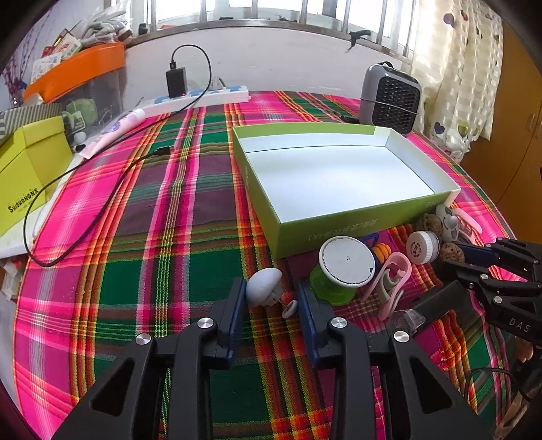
**Question:** Estimate the distance that separates the point at (350, 69) and the point at (139, 326). Report lengths in centimeters. Use a full sentence.
**Answer:** distance from the point at (350, 69) to the point at (139, 326) is roughly 76.3 centimeters

**Question:** The point at (238, 239) is how far from the camera? Report lengths in centimeters. Use a full sentence.
**Answer:** Relative to the camera, the point at (238, 239) sits at a depth of 15.1 centimeters.

**Question:** distance from camera to the point at (126, 137)? Report lengths in centimeters. Use a full sentence.
**Answer:** The point at (126, 137) is at a depth of 26.6 centimeters.

**Question:** Which has more distance from the camera: the point at (300, 233) or the point at (350, 69)? Use a full sentence.
**Answer:** Looking at the point at (350, 69) and the point at (300, 233), the one further back is the point at (350, 69).

**Question:** Less than 6 centimeters between the lens and the point at (139, 326)? Write 1 for yes and 0 for no.
**Answer:** 0

